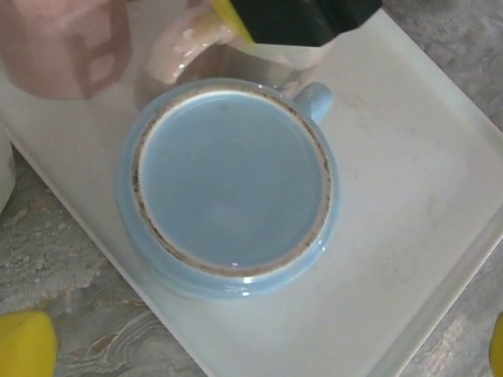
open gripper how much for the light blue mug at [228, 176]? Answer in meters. Roughly 0.10 meters.
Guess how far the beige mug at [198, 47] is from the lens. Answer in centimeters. It's roughly 21 centimeters from the lens.
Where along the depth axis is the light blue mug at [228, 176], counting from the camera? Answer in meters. I'd say 0.20 meters.
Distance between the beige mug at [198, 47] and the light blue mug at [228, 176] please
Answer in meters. Estimated: 0.06 meters.
